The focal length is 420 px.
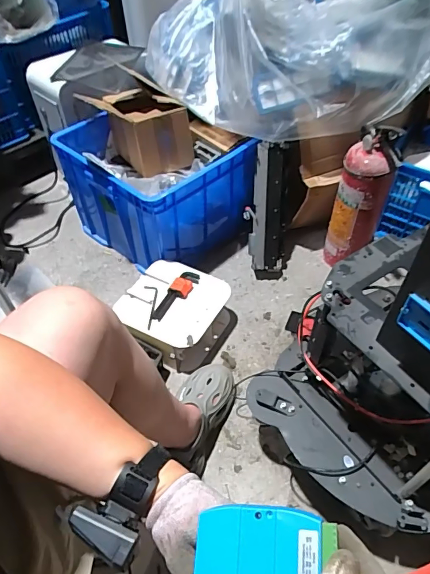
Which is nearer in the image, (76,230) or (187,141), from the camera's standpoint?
(187,141)

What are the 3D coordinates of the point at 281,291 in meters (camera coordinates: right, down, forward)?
(0.201, 0.020, 1.234)

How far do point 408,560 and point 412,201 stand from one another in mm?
1005

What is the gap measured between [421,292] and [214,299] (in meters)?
0.640

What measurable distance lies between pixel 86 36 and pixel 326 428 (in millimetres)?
1546

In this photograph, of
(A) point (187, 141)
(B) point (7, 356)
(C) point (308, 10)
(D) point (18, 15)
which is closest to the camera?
(B) point (7, 356)

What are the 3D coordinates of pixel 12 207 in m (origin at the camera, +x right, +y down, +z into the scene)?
(-0.671, -0.254, 1.514)

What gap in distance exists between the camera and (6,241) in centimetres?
140.8

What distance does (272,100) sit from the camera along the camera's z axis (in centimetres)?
114.2

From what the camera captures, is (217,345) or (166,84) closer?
(217,345)

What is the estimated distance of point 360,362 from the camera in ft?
2.738

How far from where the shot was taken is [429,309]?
0.480 m

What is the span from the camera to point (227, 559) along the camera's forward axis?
0.305 meters

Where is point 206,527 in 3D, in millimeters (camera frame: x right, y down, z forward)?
(-7, 199, 323)

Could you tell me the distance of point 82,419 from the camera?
1.288 feet

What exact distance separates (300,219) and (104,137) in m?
0.628

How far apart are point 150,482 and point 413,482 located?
1.626 feet

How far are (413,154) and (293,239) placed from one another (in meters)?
0.477

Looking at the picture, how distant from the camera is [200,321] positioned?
1.030 meters

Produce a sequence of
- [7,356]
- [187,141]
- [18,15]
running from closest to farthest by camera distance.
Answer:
[7,356] → [187,141] → [18,15]

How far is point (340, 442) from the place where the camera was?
0.748m

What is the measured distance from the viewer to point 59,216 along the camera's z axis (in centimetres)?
146.8

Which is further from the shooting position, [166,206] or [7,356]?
[166,206]
